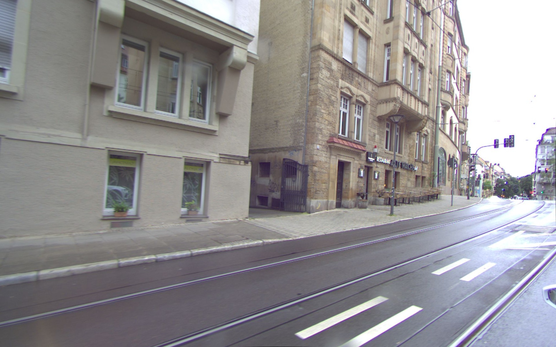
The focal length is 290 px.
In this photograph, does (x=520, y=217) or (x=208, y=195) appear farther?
(x=520, y=217)

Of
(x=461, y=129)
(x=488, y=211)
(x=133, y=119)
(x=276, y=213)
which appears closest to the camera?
(x=133, y=119)

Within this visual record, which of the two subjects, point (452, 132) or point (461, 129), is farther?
point (461, 129)

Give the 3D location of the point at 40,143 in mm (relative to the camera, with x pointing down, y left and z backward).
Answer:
(-716, 5491, -6547)

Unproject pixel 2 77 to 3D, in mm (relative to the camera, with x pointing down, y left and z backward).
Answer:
(-2114, 6178, -6350)

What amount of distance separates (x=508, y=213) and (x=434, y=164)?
10.8 meters

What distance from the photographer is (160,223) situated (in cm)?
808

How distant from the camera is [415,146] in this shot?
21.9m

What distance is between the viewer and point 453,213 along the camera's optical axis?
43.7 ft

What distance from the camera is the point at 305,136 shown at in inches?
495

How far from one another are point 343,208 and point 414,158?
1082cm

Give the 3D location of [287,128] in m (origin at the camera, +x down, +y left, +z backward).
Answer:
(-2.15, -0.33, -13.53)

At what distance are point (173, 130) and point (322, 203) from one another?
714cm

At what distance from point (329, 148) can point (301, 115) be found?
76.1 inches

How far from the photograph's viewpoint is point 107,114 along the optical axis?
741cm

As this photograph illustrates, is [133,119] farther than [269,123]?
No

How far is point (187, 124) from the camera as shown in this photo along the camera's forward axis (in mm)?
8715

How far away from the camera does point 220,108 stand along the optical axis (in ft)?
29.8

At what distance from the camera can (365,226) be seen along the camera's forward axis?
30.4 ft

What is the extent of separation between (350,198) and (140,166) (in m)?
10.0

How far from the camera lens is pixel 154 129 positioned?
8197mm

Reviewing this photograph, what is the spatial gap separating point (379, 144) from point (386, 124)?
78.7 inches

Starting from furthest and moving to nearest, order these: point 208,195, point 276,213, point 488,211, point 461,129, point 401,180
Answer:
point 461,129 → point 401,180 → point 488,211 → point 276,213 → point 208,195
